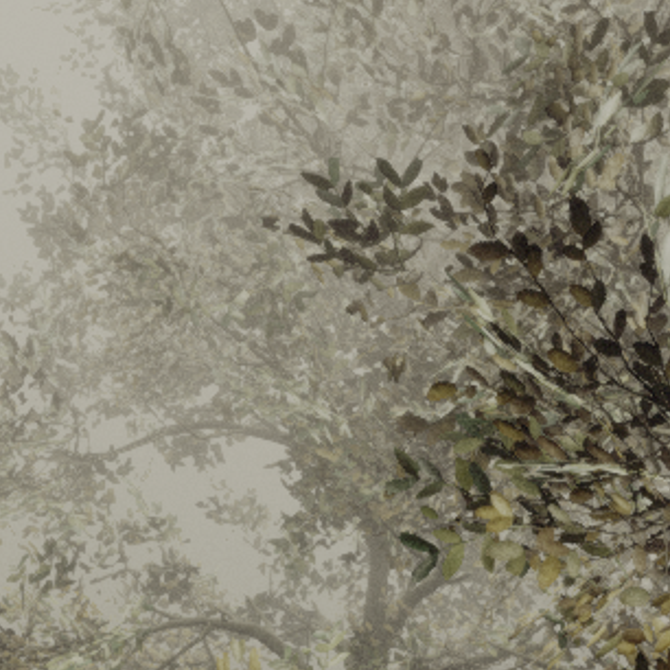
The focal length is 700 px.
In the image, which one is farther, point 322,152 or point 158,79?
point 322,152

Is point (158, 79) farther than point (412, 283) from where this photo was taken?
Yes

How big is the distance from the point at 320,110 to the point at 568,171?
12.5ft

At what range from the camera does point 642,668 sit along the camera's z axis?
2905 mm

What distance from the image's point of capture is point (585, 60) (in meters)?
3.55

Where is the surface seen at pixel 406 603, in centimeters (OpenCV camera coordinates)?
(99, 376, 932)

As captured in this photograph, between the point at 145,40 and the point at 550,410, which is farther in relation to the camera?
the point at 145,40

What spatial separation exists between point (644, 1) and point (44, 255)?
925 cm

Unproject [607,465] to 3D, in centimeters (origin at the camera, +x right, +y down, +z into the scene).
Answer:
(103, 50, 259)

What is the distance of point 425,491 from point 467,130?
1799 millimetres

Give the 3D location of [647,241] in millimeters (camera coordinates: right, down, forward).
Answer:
(1163, -327, 2663)

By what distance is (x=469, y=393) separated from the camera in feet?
8.32

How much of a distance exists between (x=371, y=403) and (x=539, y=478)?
4.77 meters

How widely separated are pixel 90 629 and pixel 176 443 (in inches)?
186

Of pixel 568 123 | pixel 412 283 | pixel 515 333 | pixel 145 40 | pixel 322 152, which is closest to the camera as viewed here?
pixel 515 333

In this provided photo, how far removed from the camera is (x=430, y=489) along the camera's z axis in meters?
3.16

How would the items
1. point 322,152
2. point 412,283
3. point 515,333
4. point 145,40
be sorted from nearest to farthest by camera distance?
point 515,333 → point 412,283 → point 145,40 → point 322,152

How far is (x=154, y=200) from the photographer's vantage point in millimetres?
8770

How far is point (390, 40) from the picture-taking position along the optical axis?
8.86m

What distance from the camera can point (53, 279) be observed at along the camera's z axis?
12786 millimetres

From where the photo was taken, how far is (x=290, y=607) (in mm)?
12900

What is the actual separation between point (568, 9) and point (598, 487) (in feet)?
9.54

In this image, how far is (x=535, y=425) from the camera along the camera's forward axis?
10.5 ft
